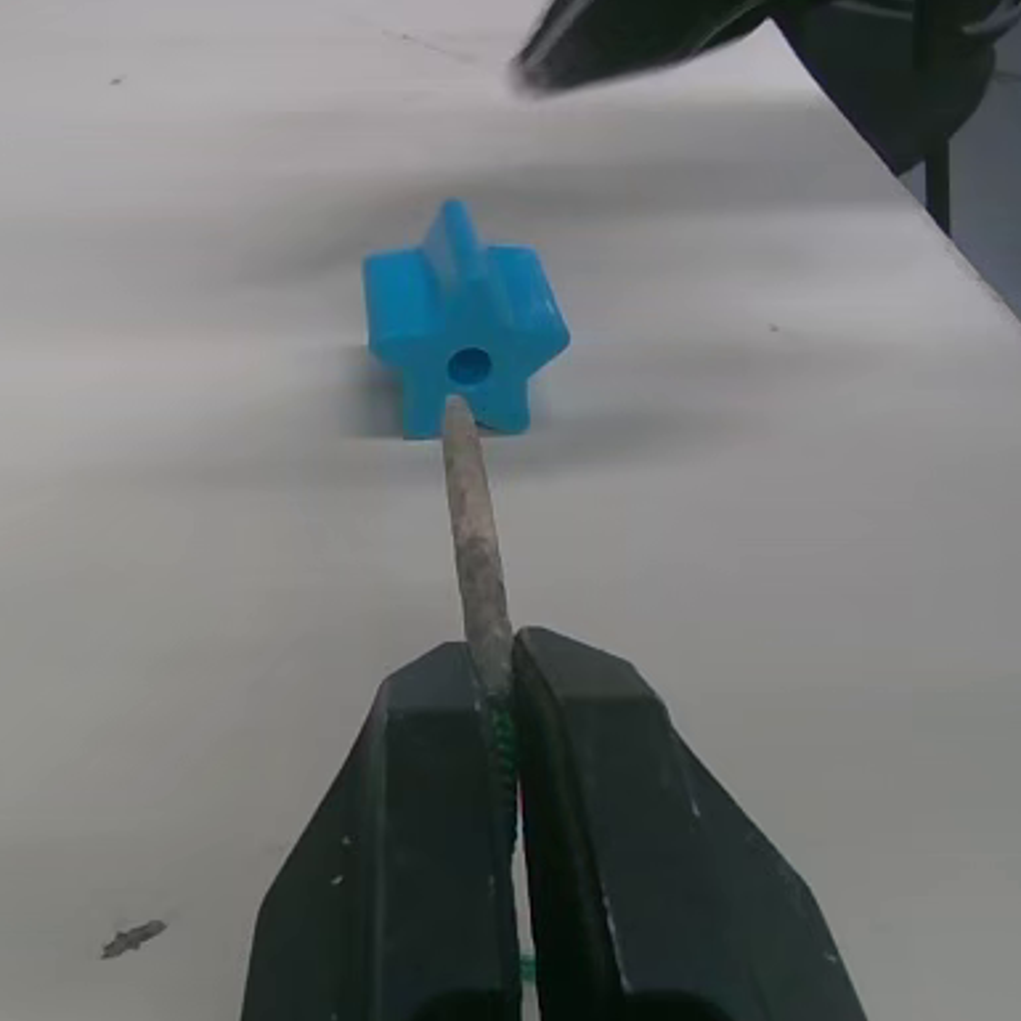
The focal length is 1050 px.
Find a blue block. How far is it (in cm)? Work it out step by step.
Pixel: (465, 319)
Edges: (427, 239), (507, 429)
Apparent size = √((507 − 427)² + (429 − 239)²) = 206 px
True size ≈ 3.7 cm
Depth = focal length × true size ÷ apparent size = 1050 × 3.7 ÷ 206 = 18.9 cm
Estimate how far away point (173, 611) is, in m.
0.157
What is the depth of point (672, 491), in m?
0.176
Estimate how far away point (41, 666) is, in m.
0.150
